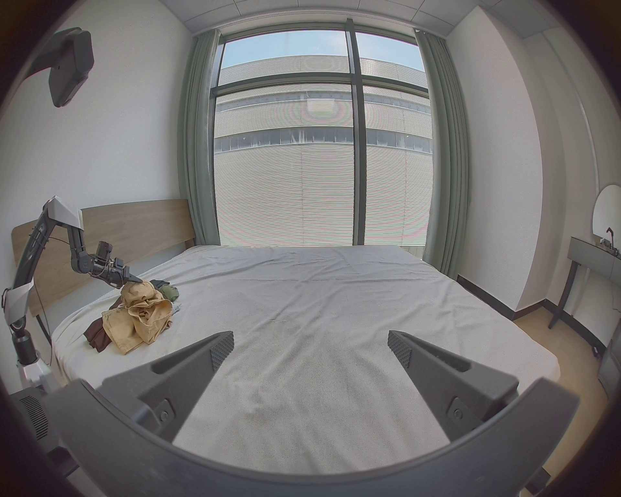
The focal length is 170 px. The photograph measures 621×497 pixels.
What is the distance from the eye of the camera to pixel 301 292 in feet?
2.346

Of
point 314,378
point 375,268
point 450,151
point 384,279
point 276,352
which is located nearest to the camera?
point 314,378

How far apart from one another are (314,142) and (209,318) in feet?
5.105

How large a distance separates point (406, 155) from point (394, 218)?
0.606 meters

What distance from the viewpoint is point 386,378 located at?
0.995 ft

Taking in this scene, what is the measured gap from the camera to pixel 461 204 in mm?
1200

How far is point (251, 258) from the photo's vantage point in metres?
1.155

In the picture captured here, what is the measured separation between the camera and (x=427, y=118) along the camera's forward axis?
1164mm

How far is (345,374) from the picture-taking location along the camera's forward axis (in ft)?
1.089

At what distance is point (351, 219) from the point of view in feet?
5.152

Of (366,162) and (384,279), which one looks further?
(366,162)

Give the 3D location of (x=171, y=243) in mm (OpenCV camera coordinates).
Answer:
(-1173, -43, 1176)

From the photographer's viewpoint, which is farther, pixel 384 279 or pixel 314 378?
pixel 384 279

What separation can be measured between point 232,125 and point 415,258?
202.4 cm

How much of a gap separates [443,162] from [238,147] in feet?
6.288

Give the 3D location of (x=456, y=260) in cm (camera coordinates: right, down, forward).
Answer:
(142.6, 12.1, 130.4)

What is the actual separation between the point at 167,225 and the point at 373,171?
1.832 m

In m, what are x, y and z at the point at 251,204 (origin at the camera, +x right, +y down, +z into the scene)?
(-0.557, -0.421, 1.523)

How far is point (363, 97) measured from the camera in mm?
1142

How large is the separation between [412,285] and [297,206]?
1164mm

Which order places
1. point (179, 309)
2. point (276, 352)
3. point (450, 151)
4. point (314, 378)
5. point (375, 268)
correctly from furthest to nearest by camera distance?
point (450, 151) → point (375, 268) → point (179, 309) → point (276, 352) → point (314, 378)

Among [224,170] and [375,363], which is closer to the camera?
[375,363]

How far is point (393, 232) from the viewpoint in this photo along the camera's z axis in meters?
1.472
